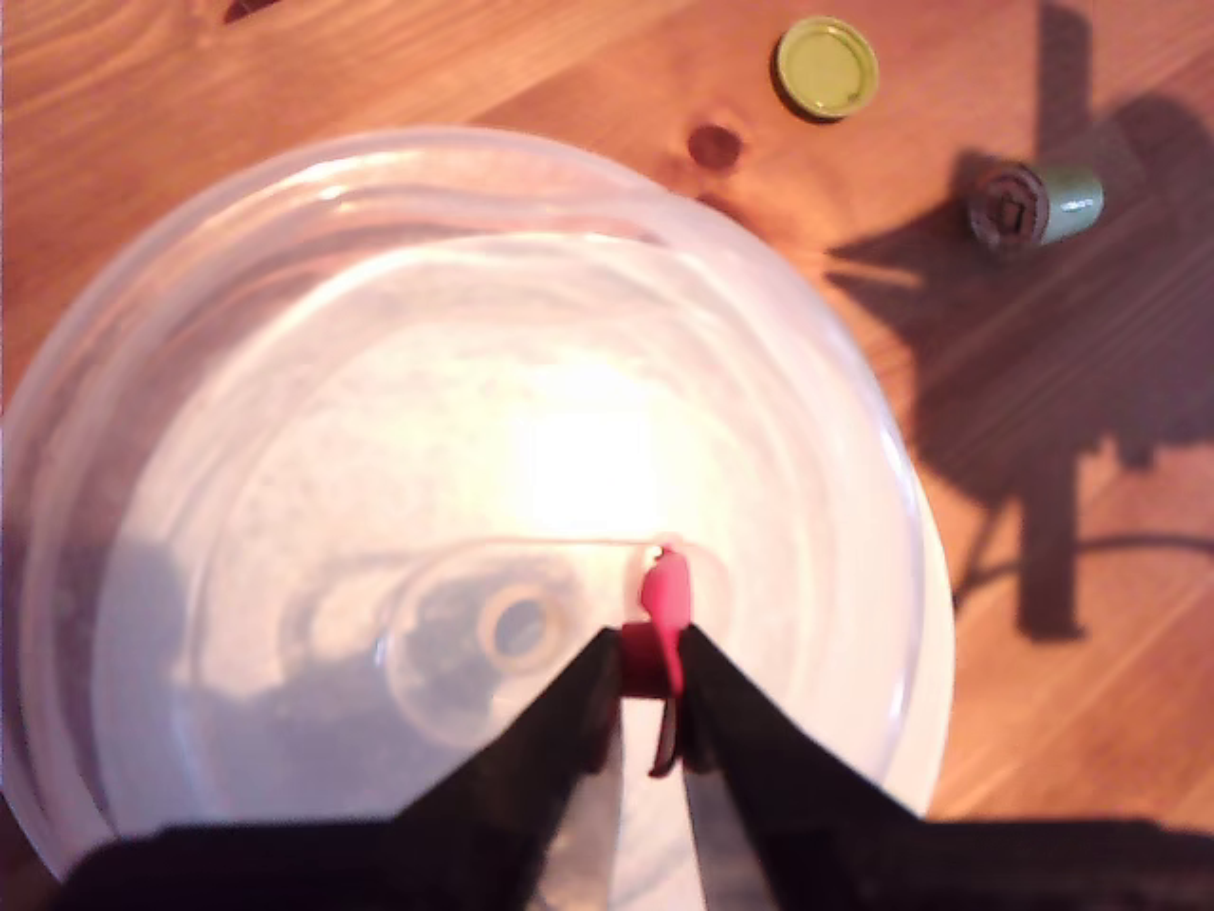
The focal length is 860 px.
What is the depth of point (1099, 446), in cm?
27.1
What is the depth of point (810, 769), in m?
0.09
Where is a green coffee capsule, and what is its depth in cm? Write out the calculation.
Pixel: (1034, 202)
Edge pixels: (1035, 166), (1035, 245)
Size in the image = 245 − 166 = 79 px
Real size ≈ 2.2 cm
Depth = focal length × real size ÷ size in the image = 860 × 2.2 ÷ 79 = 23.9 cm
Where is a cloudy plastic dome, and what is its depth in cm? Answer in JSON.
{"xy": [477, 477], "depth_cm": 19.2}
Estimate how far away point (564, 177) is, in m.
0.19
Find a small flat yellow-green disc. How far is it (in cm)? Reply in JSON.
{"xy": [826, 65], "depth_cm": 25.1}
